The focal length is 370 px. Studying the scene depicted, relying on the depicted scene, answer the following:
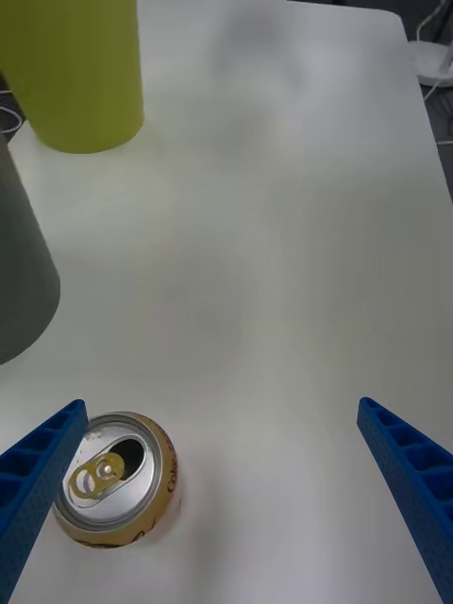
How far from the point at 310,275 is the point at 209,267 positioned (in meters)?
0.114

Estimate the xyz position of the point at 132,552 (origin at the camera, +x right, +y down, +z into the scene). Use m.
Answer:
(-0.067, 0.180, 0.267)

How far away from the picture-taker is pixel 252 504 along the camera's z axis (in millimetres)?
288

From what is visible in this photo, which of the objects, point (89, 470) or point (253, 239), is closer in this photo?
point (89, 470)

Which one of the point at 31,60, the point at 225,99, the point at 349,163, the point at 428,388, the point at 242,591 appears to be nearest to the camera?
the point at 242,591

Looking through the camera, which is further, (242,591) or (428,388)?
(428,388)

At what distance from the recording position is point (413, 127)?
58.1 cm

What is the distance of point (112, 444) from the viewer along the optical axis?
0.614 ft

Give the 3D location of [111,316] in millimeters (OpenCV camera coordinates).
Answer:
(-114, 13, 373)

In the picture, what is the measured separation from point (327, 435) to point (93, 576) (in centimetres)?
20.5

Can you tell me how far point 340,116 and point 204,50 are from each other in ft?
0.990

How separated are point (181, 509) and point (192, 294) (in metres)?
0.199

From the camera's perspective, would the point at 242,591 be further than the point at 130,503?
Yes

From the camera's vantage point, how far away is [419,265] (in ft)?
1.405

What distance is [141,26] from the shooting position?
732 mm

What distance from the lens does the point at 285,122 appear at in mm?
573

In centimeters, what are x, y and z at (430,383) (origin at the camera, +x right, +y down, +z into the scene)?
(19.5, 7.5, 34.9)

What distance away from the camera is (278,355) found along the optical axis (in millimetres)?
358

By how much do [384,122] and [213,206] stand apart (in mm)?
338

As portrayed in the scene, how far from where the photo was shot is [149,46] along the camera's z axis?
0.690m

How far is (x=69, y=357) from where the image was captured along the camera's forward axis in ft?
1.142

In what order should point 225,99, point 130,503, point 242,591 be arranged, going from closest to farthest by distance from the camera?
point 130,503 → point 242,591 → point 225,99

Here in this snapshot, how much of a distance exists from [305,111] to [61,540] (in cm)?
63.0
